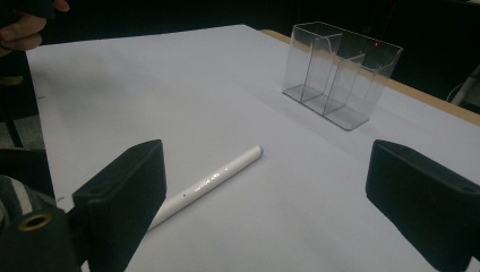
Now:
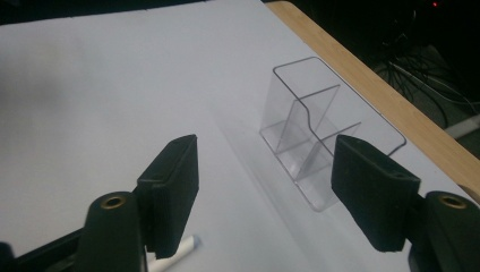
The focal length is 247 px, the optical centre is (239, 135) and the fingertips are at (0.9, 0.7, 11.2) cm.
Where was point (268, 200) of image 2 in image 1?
[307, 128]
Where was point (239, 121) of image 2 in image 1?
[263, 89]
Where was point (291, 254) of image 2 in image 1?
[340, 156]
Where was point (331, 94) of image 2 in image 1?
[339, 40]
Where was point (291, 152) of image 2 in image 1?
[313, 101]
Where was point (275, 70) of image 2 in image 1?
[295, 27]
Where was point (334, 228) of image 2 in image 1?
[366, 139]
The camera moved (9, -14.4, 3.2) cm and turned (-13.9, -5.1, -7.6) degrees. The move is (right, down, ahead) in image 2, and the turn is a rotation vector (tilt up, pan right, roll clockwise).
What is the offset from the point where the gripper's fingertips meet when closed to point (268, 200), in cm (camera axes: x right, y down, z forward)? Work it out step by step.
In image 1: (307, 128)
Lens distortion: small
Without the rotation = (307, 128) rotated by (13.9, 5.1, 7.6) degrees = (339, 77)
Disparity in y = 77 − 200 = -123 px
Pixels from centre = 77 − 135 = -58 px
Depth = (focal length × move down − pixels from centre × move ahead) / disparity = (247 × (-14.4) − (-58) × 3.2) / (-123) = (-3556.8 − (-185.6)) / (-123) = -3371.2 / (-123) = 27.4 cm
Right of the camera = (x − centre x) × depth / focal length = (268 − 239) × 27.4 / 247 = 3.2 cm
Down from the camera = (y − centre y) × depth / focal length = (200 − 135) × 27.4 / 247 = 7.2 cm
Offset = (right, down, depth) − fingertips = (3.2, 7.2, 27.4) − (0.9, 0.7, 11.2) = (2.3, 6.5, 16.2) cm
Would closing now pinch that exact spot? no
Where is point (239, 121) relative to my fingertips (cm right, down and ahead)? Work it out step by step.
In image 1: (263, 89)
Lens distortion: small
Without the rotation = (263, 89) rotated by (13.9, 5.1, 7.6) degrees = (299, 27)
Disparity in y = 27 − 121 = -94 px
Pixels from centre = 27 − 135 = -108 px
Depth = (focal length × move down − pixels from centre × move ahead) / disparity = (247 × (-14.4) − (-108) × 3.2) / (-94) = (-3556.8 − (-345.6)) / (-94) = -3211.2 / (-94) = 34.2 cm
Right of the camera = (x − centre x) × depth / focal length = (239 − 239) × 34.2 / 247 = 0.0 cm
Down from the camera = (y − centre y) × depth / focal length = (121 − 135) × 34.2 / 247 = -1.9 cm
Offset = (right, down, depth) − fingertips = (0.0, -1.9, 34.2) − (0.9, 0.7, 11.2) = (-0.9, -2.6, 23.0) cm
Would closing now pinch that exact spot? no
